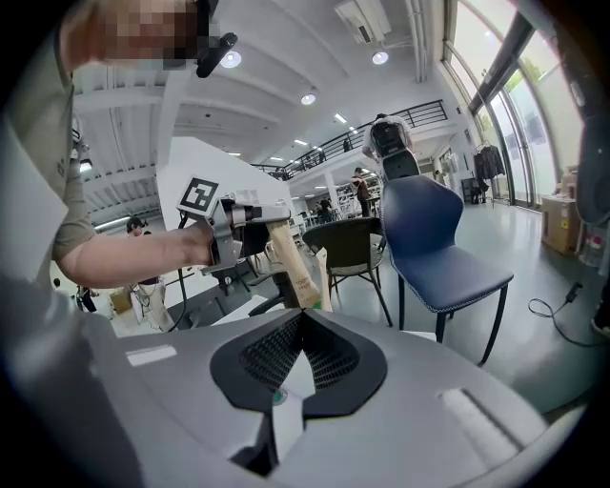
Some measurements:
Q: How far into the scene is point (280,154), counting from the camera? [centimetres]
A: From where the picture was taken, point (280,154) is about 630.3 centimetres away.
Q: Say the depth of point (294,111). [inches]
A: The depth of point (294,111) is 179.1 inches.
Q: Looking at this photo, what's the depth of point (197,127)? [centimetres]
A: From where the picture was taken, point (197,127) is about 387.9 centimetres away.
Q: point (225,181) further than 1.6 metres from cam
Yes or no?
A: yes
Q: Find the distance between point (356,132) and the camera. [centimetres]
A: The camera is separated from point (356,132) by 456.0 centimetres.
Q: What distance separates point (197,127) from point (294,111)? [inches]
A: The estimated distance from point (294,111) to point (197,127) is 148.5 inches.
